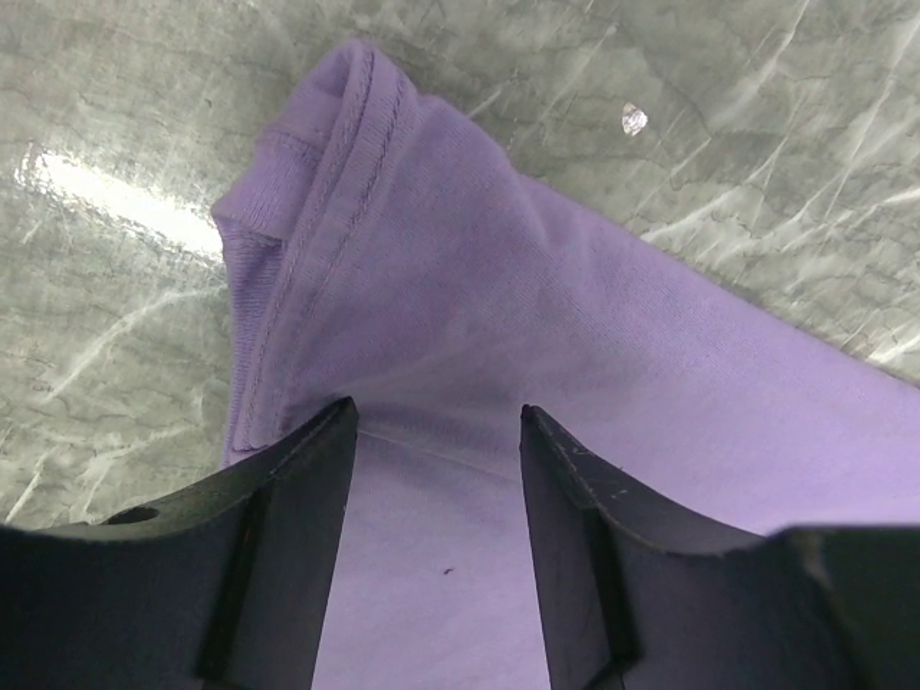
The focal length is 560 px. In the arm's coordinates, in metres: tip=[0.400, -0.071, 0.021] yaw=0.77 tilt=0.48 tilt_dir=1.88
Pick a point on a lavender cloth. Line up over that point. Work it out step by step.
Lavender cloth: pixel (413, 279)
Spot straight below the gripper: (431, 403)
Gap right in the image ≈ -0.005 m
Gap up in the image ≈ 0.037 m
Image right, in the arm's axes = (cos(yaw), sin(yaw)) = (cos(0.77), sin(0.77)) = (0.718, 0.696)
Image up, in the arm's axes = (-sin(yaw), cos(yaw)) = (-0.696, 0.718)
Move = gap right · image right + gap up · image up = -0.005 · (0.718, 0.696) + 0.037 · (-0.696, 0.718) = (-0.029, 0.023) m
New position = tip + move = (0.400, -0.071) + (-0.029, 0.023) = (0.371, -0.048) m
Length of the move = √((-0.029)² + 0.023²) = 0.037 m
Lined up before the move (within 0.02 m)? 0.037 ≥ 0.02, so no
